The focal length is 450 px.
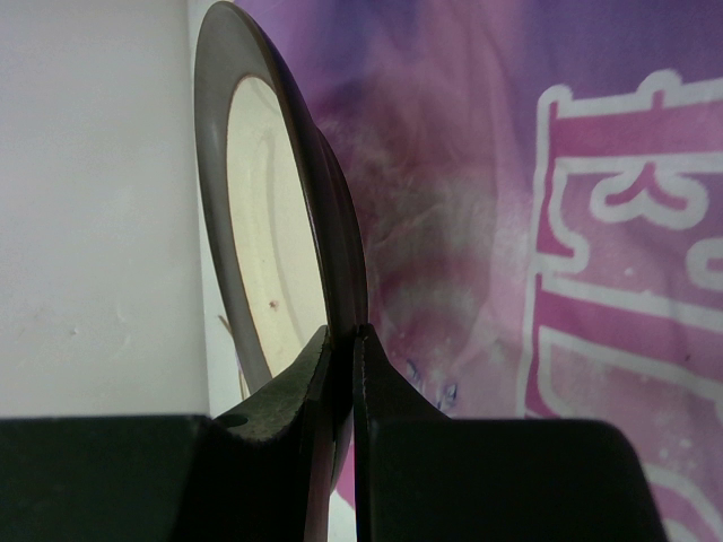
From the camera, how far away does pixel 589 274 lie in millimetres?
144

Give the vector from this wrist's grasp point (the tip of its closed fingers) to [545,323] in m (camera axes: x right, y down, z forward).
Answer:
(0.071, -0.001, 0.011)

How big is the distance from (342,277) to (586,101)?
95 mm

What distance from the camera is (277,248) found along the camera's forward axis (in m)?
0.259

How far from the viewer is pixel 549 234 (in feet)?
0.509

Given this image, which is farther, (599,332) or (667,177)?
(599,332)

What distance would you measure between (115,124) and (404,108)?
1.765ft

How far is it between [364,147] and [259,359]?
14.8cm

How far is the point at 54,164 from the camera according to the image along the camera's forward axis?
57.7cm

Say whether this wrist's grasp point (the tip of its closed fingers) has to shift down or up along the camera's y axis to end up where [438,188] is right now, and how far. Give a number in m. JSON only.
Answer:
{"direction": "up", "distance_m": 0.058}

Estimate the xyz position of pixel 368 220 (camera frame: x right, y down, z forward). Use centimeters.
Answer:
(0.3, -3.0, 25.3)

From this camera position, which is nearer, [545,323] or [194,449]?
[194,449]

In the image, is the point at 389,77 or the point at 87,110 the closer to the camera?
the point at 389,77

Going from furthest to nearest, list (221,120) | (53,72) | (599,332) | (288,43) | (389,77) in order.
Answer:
(53,72) → (288,43) → (221,120) → (389,77) → (599,332)

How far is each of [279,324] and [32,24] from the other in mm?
552

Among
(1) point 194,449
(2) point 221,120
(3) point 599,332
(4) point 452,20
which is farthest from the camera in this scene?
(2) point 221,120

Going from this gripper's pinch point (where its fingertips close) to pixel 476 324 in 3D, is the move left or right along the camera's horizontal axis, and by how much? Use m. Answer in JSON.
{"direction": "right", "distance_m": 0.053}

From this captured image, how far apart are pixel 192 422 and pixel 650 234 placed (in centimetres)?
13.6

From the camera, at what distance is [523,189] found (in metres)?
0.163

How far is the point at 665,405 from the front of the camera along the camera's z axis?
0.127 metres

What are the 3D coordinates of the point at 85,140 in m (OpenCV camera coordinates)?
(-0.370, -0.178, 0.587)

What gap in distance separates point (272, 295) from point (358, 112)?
118 millimetres

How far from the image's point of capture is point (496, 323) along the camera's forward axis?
180mm

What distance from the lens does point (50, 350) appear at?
62.3 centimetres

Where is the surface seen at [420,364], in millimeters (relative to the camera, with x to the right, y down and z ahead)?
(29, 45, 225)

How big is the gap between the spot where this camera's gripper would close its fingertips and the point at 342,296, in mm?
24

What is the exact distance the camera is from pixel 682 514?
0.126m
